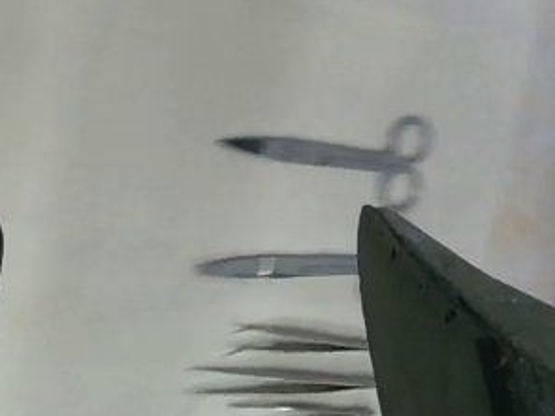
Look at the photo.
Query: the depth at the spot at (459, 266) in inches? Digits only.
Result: 4.5
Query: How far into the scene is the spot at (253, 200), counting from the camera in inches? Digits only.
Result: 15.7
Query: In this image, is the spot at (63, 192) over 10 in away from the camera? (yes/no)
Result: yes
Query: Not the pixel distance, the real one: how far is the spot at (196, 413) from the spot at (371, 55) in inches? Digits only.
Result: 7.9
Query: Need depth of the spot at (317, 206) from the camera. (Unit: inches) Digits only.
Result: 16.7
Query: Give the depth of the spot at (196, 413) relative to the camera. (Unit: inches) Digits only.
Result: 16.3
